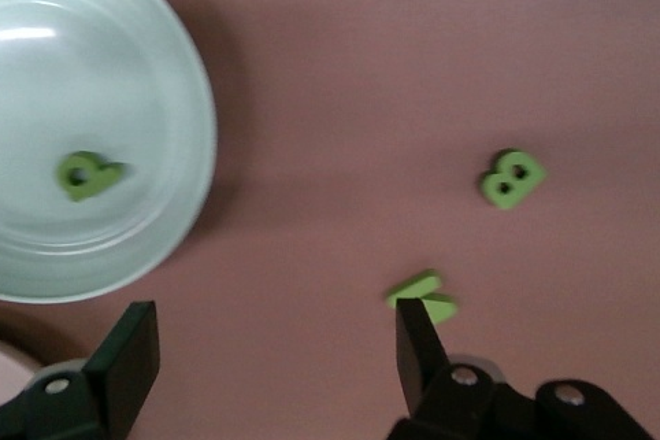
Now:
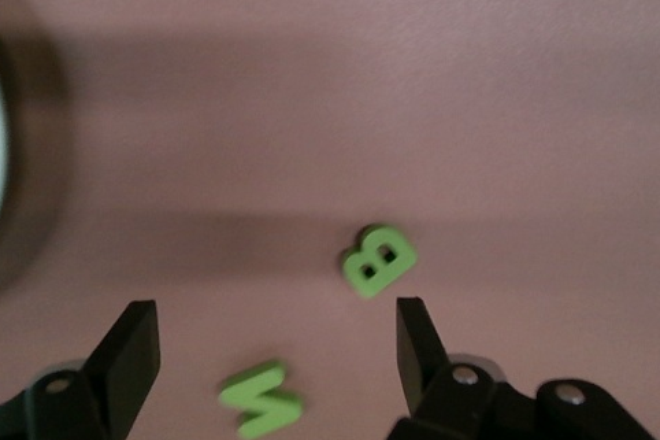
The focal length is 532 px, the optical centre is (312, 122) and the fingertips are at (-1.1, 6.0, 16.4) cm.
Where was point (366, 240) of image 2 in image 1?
[500, 163]
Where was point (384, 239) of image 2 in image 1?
[515, 160]
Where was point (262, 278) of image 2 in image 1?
[416, 203]
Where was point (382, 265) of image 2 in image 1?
[516, 182]
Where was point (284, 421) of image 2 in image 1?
[444, 316]
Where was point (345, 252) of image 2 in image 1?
[483, 175]
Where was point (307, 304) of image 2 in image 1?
[455, 221]
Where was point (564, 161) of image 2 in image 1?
out of view
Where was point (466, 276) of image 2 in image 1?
[586, 185]
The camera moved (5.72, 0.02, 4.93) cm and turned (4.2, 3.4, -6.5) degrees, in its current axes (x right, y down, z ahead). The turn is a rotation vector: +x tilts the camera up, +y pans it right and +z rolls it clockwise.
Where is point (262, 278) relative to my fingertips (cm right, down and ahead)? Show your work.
Match in image 1: (416, 203)
Lens distortion: small
Without the rotation = (416, 203) rotated by (-4.2, -3.4, 6.5) degrees = (373, 252)
Shift in x = 373 − 262 = 111 px
Pixels from centre = 373 − 312 = 61 px
Depth = (focal length × move right − pixels from centre × move ahead) / shift = (532 × 5.72 − 61 × 4.93) / 111 = (3043.04 − 300.73) / 111 = 2742.31 / 111 = 24.7 cm
Right of the camera = (x − centre x) × depth / focal length = (262 − 312) × 24.7 / 532 = -2.3 cm
Down from the camera = (y − centre y) × depth / focal length = (278 − 122) × 24.7 / 532 = 7.2 cm
Offset = (right, down, depth) − fingertips = (-2.3, 7.2, 24.7) − (-1.1, 6.0, 16.4) = (-1.2, 1.2, 8.3) cm
Would closing now pinch that exact spot? no
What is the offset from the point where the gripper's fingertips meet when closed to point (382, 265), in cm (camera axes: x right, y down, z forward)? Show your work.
Match in image 1: (516, 182)
Lens distortion: small
Without the rotation = (516, 182) rotated by (-4.2, -3.4, 6.5) degrees = (473, 241)
Shift in x = 473 − 382 = 91 px
Pixels from centre = 473 − 312 = 161 px
Depth = (focal length × move right − pixels from centre × move ahead) / shift = (532 × 5.72 − 161 × 4.93) / 91 = (3043.04 − 793.73) / 91 = 2249.31 / 91 = 24.7 cm
Right of the camera = (x − centre x) × depth / focal length = (382 − 312) × 24.7 / 532 = 3.2 cm
Down from the camera = (y − centre y) × depth / focal length = (265 − 122) × 24.7 / 532 = 6.6 cm
Offset = (right, down, depth) − fingertips = (3.2, 6.6, 24.7) − (-1.1, 6.0, 16.4) = (4.3, 0.6, 8.3) cm
Would closing now pinch that exact spot? no
